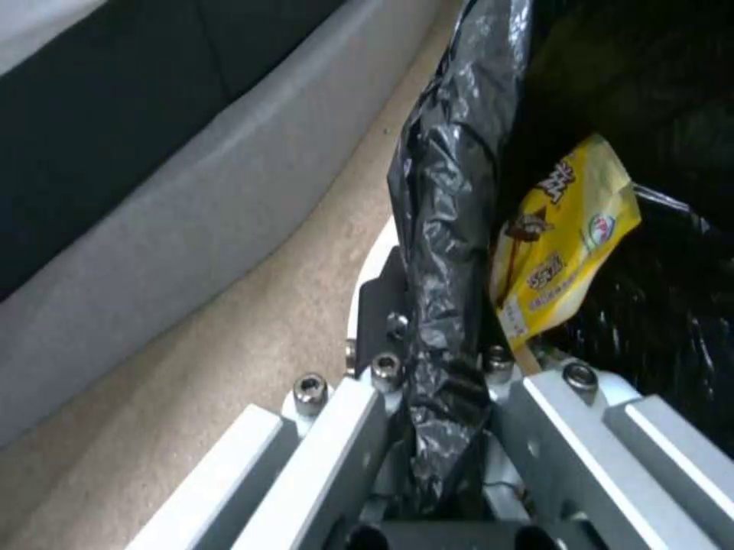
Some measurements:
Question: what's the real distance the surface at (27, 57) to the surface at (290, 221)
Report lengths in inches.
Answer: ~13.0 in.

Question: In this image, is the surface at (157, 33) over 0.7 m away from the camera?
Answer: No.

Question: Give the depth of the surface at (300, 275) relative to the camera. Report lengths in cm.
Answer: ~55.0 cm.

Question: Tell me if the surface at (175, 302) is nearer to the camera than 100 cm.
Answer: Yes.

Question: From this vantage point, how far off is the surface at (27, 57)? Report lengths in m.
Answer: ~0.286 m.

